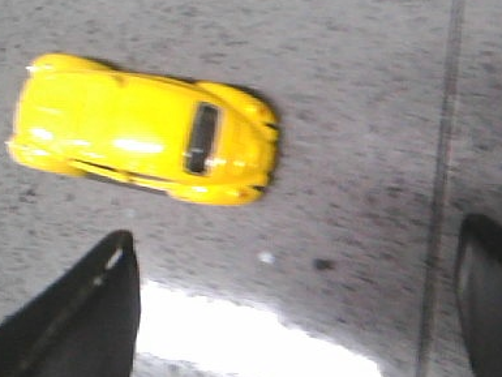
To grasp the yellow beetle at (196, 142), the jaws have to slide left.
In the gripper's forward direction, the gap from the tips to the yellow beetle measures 114 mm.
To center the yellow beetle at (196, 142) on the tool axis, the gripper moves 39 mm to the left and 27 mm down.
